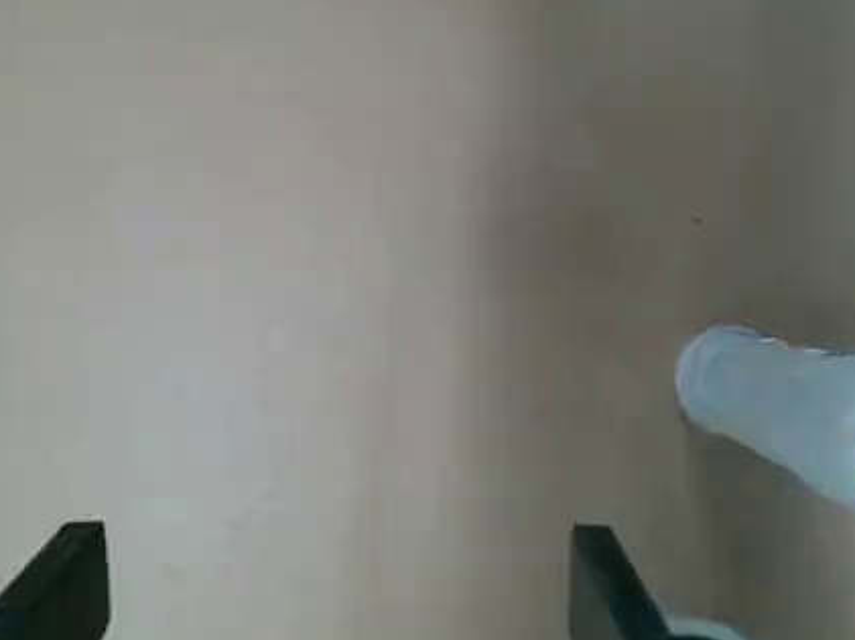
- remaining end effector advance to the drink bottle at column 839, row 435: 27.2 cm
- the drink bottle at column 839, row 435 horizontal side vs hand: right
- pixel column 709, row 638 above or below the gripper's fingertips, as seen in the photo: below
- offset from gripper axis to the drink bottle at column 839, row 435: 25.4 cm right, 6.9 cm down
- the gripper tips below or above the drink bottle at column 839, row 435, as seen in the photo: below
